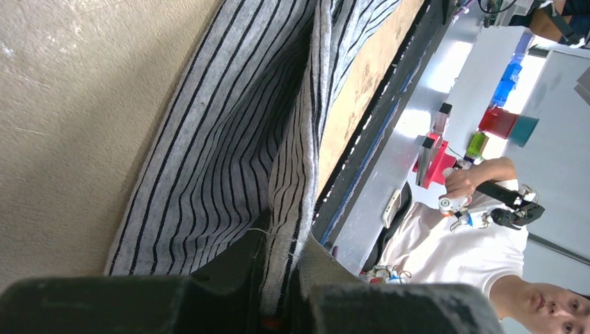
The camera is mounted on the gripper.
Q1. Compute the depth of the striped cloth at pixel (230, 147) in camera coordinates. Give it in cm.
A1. 14 centimeters.

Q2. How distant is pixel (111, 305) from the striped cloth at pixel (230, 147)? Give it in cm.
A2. 12 centimeters.

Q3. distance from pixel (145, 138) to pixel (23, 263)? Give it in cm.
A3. 5 centimeters.

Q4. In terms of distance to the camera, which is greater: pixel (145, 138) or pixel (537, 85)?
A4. Pixel (537, 85).

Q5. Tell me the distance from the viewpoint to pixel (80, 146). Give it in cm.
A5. 9 centimeters.

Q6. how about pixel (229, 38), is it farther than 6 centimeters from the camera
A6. Yes.

